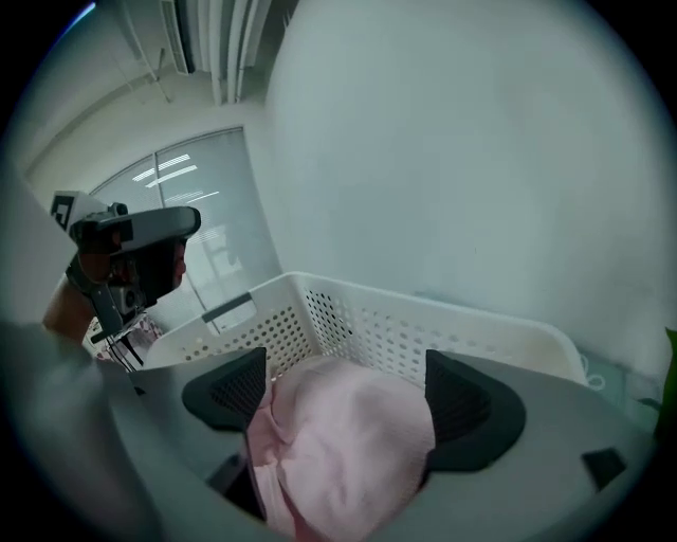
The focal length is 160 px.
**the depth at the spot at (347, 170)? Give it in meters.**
0.654

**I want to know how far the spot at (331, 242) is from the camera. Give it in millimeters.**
1063

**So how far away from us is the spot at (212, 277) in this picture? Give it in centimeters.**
158.0

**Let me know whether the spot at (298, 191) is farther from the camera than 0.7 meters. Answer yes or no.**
yes

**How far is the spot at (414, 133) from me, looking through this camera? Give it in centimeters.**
34.4

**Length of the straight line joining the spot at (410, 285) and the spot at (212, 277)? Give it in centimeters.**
204.3

